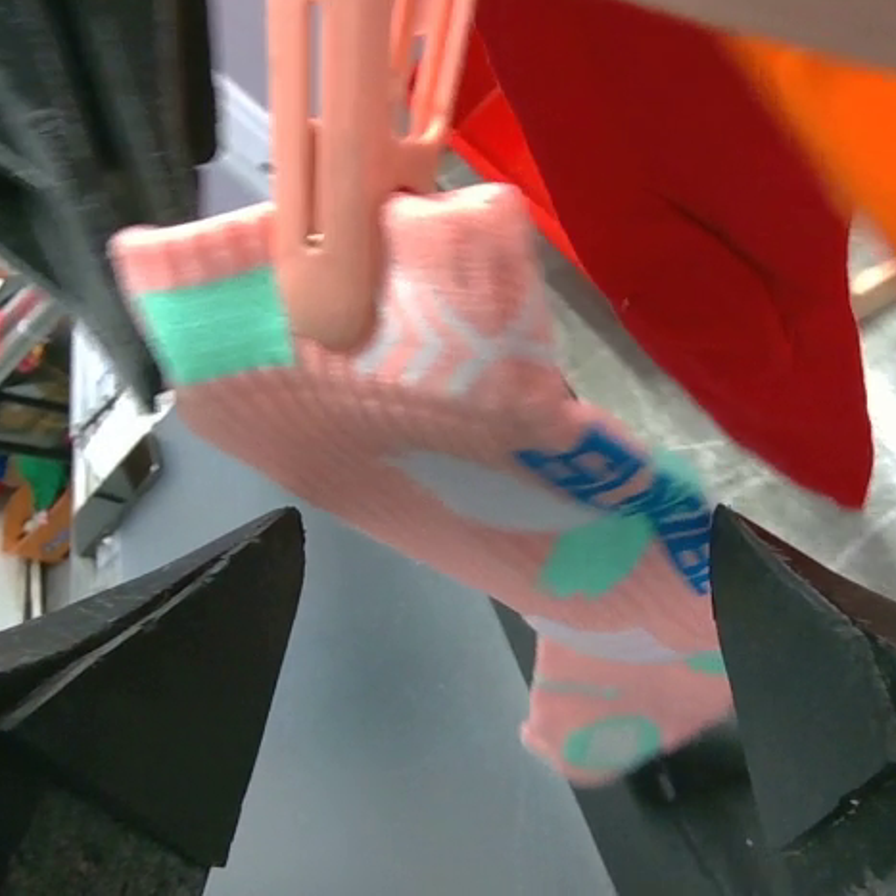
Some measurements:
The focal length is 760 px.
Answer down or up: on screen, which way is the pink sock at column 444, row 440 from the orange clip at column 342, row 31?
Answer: Down
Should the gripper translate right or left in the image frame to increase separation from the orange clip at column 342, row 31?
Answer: Right
